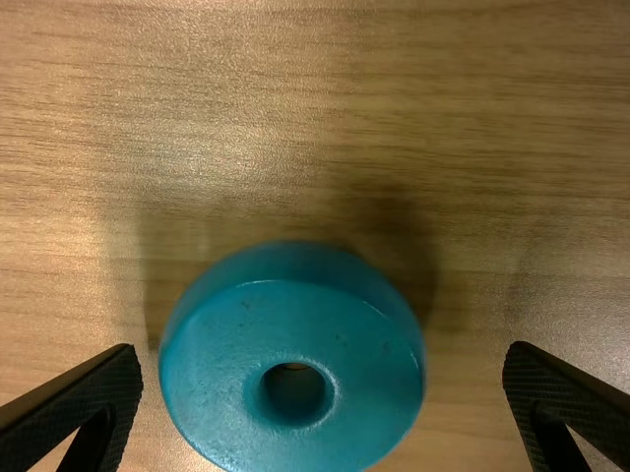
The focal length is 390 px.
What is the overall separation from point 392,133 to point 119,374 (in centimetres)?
7.4

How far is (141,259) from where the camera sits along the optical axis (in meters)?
0.093

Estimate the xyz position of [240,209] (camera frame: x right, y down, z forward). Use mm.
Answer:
(-18, -6, 89)

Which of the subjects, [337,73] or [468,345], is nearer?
[337,73]

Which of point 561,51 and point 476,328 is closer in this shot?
point 561,51

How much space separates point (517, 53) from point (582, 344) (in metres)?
0.078

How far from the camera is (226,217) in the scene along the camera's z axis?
90 millimetres

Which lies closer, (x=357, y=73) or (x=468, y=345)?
(x=357, y=73)

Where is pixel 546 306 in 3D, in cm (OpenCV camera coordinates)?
(5.9, 1.9, 9.9)

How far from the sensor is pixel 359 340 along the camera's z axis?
0.079 metres

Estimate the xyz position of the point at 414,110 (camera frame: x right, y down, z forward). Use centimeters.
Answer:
(2.1, -2.6, 8.2)

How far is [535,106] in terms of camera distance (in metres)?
0.082

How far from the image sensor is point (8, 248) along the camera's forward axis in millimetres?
92

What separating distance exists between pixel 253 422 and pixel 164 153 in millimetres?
63

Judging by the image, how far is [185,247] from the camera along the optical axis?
3.63 inches

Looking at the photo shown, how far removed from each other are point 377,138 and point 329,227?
0.023 meters

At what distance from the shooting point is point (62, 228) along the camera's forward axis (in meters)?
0.090

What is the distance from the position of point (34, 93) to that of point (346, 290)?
7.7cm

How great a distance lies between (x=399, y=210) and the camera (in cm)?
9.0

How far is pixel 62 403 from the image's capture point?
63 mm

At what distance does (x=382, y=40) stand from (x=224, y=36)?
0.032 meters
